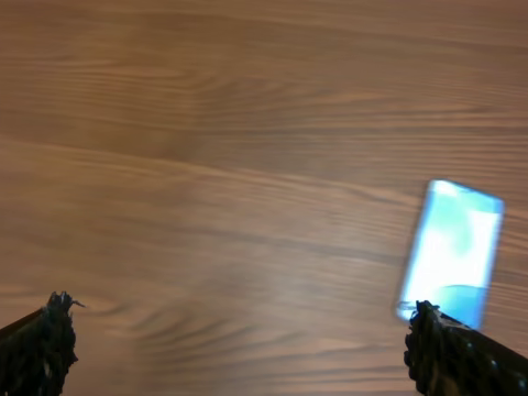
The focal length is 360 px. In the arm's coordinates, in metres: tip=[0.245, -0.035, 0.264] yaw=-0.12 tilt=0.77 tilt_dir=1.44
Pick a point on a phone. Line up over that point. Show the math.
Phone: at (454, 248)
Where the gripper would land: (241, 316)
Offset right in the picture ≈ 0.220 m
Offset up in the picture ≈ 0.069 m
Picture right, in the arm's axes = (cos(yaw), sin(yaw)) = (cos(-0.12), sin(-0.12)) = (0.993, -0.120)
Picture up, in the arm's axes = (-sin(yaw), cos(yaw)) = (0.120, 0.993)
Move = offset right * picture right + offset up * picture up = 0.220 * (0.993, -0.120) + 0.069 * (0.120, 0.993) = (0.227, 0.042) m
Target = tip + move = (0.245, -0.035) + (0.227, 0.042) = (0.472, 0.007) m
Length of the move = sqrt(0.227^2 + 0.042^2) = 0.231 m
Lined up to begin with (within 0.02 m)? 0.231 >= 0.02, so no
